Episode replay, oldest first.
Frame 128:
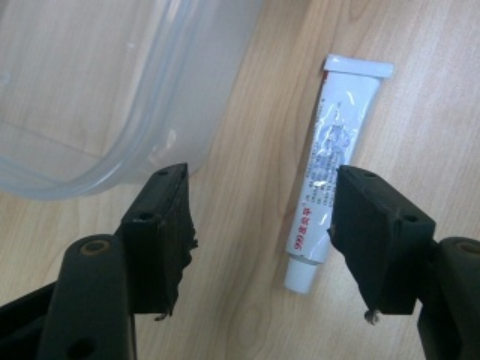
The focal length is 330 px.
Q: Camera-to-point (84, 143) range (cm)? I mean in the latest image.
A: roughly 20.4 cm
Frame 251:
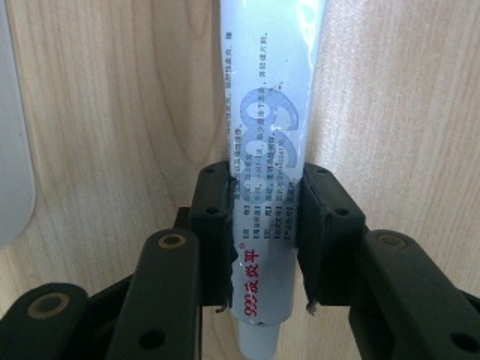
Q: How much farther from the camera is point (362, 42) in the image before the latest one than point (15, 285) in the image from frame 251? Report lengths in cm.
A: 6.0 cm
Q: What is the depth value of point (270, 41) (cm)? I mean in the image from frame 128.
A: roughly 18.9 cm
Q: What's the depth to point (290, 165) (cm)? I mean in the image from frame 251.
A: roughly 7.9 cm
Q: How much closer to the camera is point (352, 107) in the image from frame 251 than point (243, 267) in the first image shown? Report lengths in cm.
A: 8.8 cm
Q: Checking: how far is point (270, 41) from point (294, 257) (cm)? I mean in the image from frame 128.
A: roughly 12.2 cm
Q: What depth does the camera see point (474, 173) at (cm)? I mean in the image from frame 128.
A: roughly 17.4 cm
